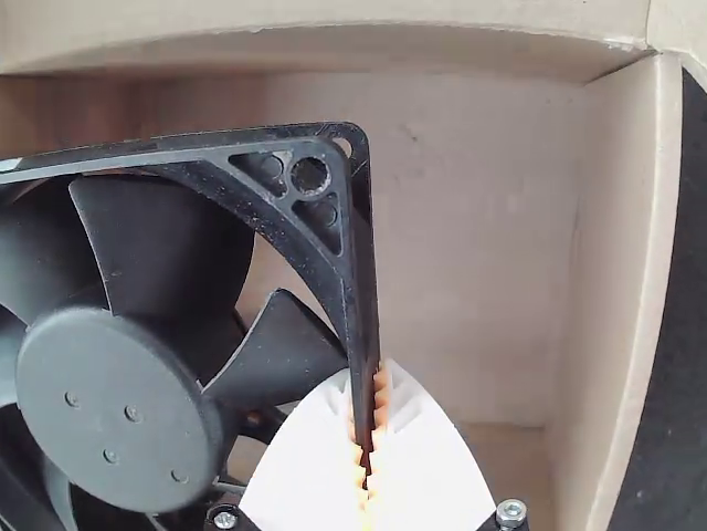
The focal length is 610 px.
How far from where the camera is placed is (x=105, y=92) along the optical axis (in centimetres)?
18.5

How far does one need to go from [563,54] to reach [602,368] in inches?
2.99

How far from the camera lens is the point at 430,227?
8.10 inches

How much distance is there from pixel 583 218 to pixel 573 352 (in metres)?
0.043

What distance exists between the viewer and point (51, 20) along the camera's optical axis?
11.3 cm

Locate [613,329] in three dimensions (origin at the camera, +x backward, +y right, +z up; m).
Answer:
(-0.130, 0.058, -0.012)

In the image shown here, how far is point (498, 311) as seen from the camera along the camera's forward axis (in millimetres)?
207

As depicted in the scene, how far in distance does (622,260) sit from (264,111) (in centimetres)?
13.6

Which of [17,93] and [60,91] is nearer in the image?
[17,93]

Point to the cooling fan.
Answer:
(122, 408)

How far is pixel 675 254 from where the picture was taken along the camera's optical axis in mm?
188

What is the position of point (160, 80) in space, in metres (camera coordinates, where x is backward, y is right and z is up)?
(-0.211, -0.077, 0.076)

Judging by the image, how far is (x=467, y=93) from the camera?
0.633ft

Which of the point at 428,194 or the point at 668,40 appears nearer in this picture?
the point at 668,40

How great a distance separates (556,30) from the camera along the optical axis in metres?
0.100

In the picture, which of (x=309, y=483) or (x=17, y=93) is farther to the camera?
(x=17, y=93)

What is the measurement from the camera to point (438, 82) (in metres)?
0.194

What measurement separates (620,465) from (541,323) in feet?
0.297
